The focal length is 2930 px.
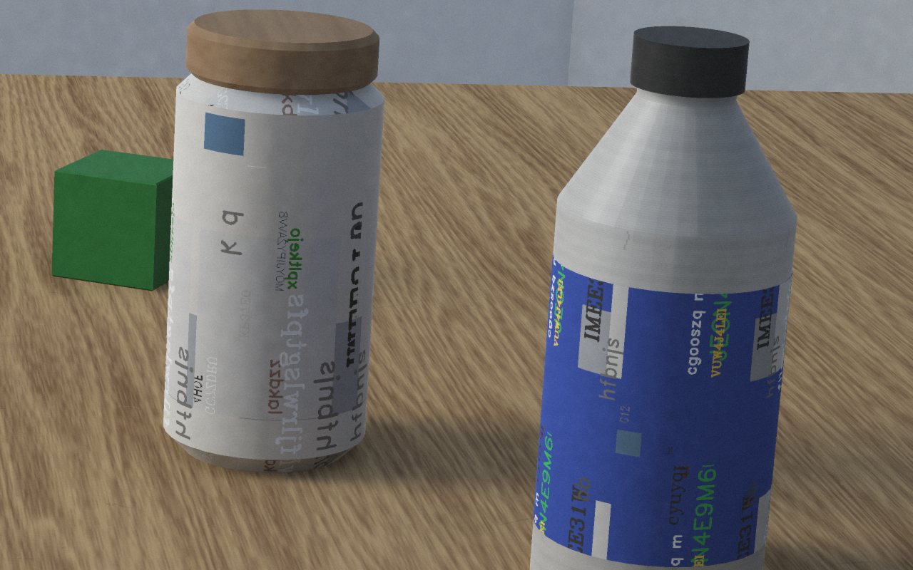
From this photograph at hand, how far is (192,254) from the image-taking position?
848mm

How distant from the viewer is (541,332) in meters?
1.025

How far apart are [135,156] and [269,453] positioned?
9.74 inches

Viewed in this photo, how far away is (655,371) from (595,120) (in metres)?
0.638

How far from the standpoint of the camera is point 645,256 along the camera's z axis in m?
0.743

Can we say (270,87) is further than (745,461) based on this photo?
Yes

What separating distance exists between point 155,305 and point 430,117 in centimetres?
36.0

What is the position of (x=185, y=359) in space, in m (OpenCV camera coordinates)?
(-0.079, 0.022, 0.857)

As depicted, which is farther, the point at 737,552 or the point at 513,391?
the point at 513,391

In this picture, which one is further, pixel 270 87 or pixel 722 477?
pixel 270 87

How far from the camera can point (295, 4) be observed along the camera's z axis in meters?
4.210

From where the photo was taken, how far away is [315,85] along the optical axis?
32.66 inches

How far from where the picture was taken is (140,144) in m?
1.269

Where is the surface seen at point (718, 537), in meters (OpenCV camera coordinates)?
(0.069, 0.066, 0.765)

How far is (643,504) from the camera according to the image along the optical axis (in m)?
0.759

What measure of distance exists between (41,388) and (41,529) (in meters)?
0.128

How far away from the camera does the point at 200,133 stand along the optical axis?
83.7 cm

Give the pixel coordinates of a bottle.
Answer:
(666,327)
